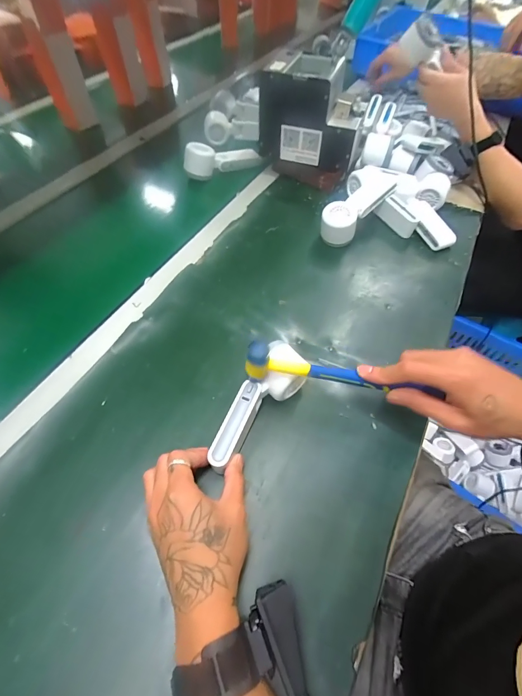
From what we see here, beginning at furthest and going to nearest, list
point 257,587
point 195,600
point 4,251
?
point 4,251, point 257,587, point 195,600

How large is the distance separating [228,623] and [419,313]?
0.449 metres

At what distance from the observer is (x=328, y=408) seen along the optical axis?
42.0 cm

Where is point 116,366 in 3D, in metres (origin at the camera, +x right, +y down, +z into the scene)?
(-0.185, 0.023, 0.436)

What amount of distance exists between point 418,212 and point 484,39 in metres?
1.000

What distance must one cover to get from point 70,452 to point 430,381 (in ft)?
1.245

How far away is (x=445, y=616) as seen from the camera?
1.103 ft

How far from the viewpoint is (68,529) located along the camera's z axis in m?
0.338

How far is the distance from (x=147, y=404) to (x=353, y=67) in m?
1.260

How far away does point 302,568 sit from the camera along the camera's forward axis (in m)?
0.324

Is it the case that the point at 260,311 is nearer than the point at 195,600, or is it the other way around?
the point at 195,600

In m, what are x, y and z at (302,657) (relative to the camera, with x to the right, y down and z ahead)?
(0.033, 0.253, 0.277)

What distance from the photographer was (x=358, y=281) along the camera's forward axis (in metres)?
0.544

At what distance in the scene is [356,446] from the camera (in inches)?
15.64

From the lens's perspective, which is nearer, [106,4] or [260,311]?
[260,311]

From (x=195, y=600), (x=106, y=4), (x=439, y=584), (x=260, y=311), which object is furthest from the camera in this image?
(x=106, y=4)

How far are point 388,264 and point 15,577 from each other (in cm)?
62.4

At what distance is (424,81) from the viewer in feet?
2.107

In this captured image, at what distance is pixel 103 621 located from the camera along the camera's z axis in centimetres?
30.5

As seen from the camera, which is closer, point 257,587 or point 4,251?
point 257,587

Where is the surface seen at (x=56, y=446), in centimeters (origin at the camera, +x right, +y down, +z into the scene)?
(-22.5, 10.8, 37.2)

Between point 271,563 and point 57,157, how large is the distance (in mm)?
985

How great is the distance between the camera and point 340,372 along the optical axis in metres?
0.359
